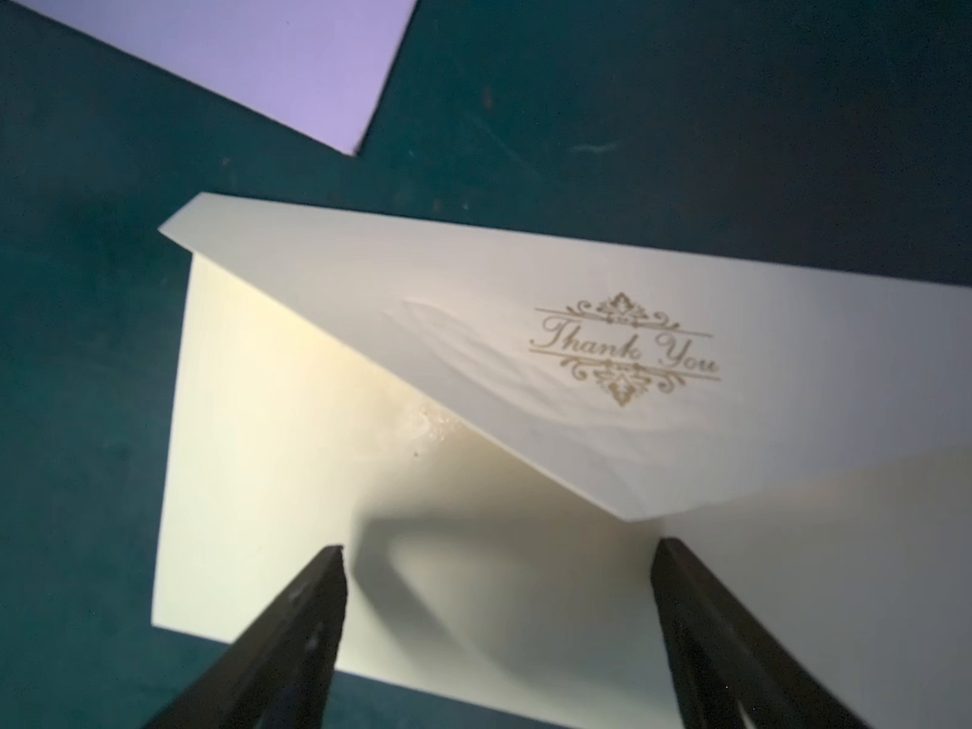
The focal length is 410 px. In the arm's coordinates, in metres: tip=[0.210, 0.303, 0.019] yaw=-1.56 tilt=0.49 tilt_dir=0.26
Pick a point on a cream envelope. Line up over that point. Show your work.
Cream envelope: pixel (682, 381)
Where the gripper would land: (514, 556)
Error right in the picture ≈ 0.039 m
Error up in the picture ≈ 0.043 m
Picture right, in the arm's axes = (cos(yaw), sin(yaw)) = (cos(-1.56), sin(-1.56)) = (0.011, -1.000)
Picture up, in the arm's axes = (-sin(yaw), cos(yaw)) = (1.000, 0.011)
Move = error right · picture right + error up · picture up = 0.039 · (0.011, -1.000) + 0.043 · (1.000, 0.011) = (0.043, -0.039) m
Goal = tip + move = (0.210, 0.303) + (0.043, -0.039) = (0.253, 0.264) m
Distance to move = √(0.043² + (-0.039)²) = 0.058 m
Lined up to begin with (within 0.02 m)? 0.058 ≥ 0.02, so no
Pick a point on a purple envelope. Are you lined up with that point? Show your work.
Purple envelope: pixel (297, 59)
Where the gripper would land: (514, 556)
Error right in the picture ≈ -0.058 m
Error up in the picture ≈ 0.120 m
Picture right, in the arm's axes = (cos(yaw), sin(yaw)) = (cos(-1.56), sin(-1.56)) = (0.011, -1.000)
Picture up, in the arm's axes = (-sin(yaw), cos(yaw)) = (1.000, 0.011)
Move = error right · picture right + error up · picture up = -0.058 · (0.011, -1.000) + 0.120 · (1.000, 0.011) = (0.119, 0.059) m
Goal = tip + move = (0.210, 0.303) + (0.119, 0.059) = (0.329, 0.362) m
Distance to move = √(0.119² + 0.059²) = 0.133 m
Lined up (within 0.02 m)? 0.133 ≥ 0.02, so no
